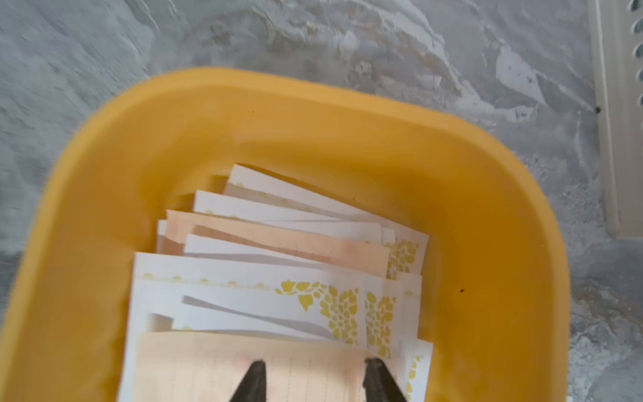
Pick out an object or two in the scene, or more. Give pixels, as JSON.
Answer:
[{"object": "mustard-yellow plastic storage box", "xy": [327, 91]}]

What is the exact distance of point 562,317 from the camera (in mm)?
100

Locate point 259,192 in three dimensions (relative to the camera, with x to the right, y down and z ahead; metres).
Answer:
(-0.031, -0.004, 0.159)

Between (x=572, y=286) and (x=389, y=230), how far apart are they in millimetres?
103

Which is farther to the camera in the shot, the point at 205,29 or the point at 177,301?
the point at 205,29

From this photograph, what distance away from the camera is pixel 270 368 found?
140mm

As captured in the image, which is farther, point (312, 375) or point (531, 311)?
point (312, 375)

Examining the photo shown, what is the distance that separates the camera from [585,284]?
0.168 meters

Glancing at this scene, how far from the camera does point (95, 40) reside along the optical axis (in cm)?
17.8

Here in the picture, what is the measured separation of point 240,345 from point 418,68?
0.166 m

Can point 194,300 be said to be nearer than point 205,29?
Yes

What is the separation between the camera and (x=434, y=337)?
155mm

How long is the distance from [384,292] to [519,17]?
173mm

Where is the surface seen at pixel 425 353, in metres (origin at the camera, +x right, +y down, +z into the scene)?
(0.049, 0.067, 0.151)

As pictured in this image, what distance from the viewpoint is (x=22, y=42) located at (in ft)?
0.579

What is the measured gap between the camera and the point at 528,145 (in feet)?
0.585

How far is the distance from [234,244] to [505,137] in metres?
0.157

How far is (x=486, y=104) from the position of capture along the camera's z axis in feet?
0.595
